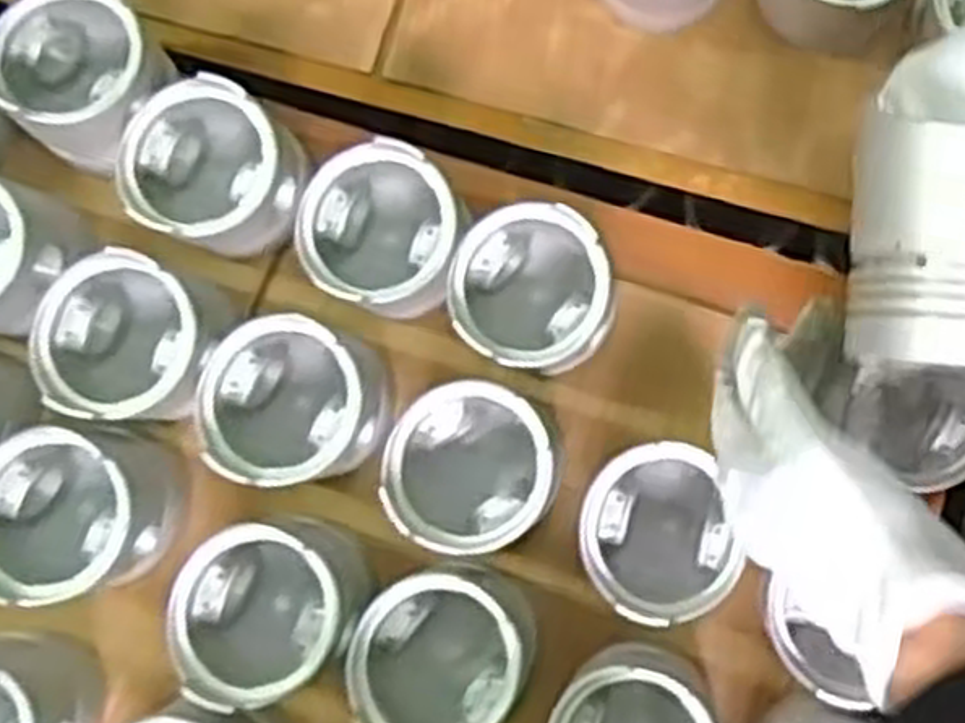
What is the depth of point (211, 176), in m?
0.64
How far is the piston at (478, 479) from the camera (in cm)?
64.2
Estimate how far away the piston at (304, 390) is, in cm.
65.6
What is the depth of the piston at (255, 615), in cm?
62.7
